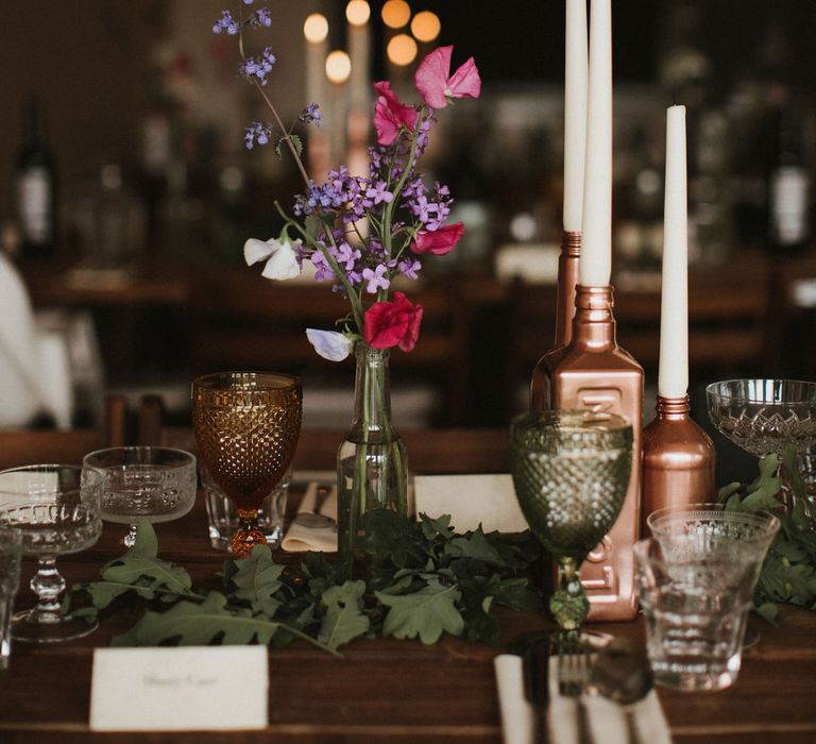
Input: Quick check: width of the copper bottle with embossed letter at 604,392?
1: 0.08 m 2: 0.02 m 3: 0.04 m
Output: 1
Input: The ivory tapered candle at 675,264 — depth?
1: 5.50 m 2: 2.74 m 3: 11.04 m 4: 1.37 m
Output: 4
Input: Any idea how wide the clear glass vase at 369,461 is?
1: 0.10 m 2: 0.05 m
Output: 2
